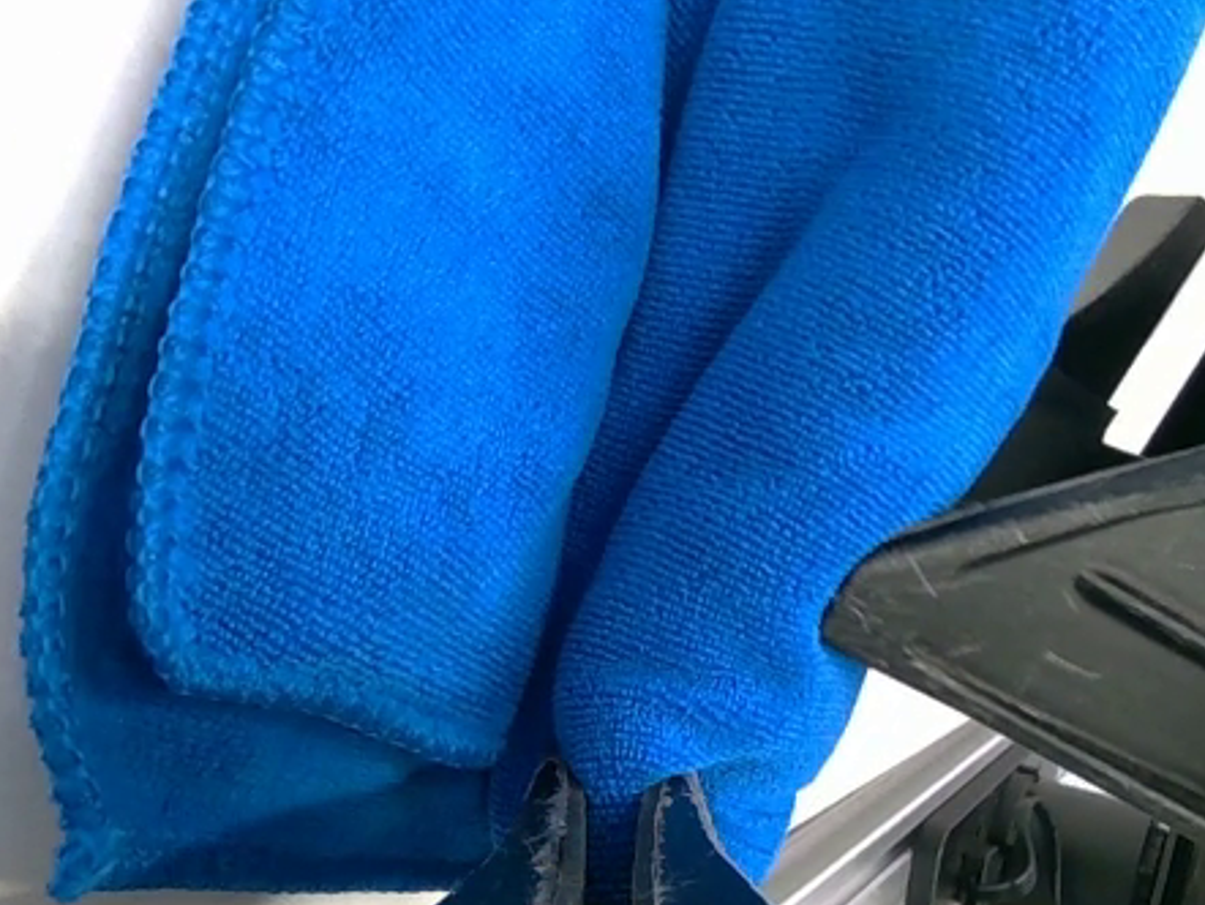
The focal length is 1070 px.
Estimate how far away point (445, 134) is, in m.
0.12
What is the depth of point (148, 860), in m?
0.12
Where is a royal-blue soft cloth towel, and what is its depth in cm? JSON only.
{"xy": [571, 284], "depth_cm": 13.7}
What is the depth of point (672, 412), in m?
0.14
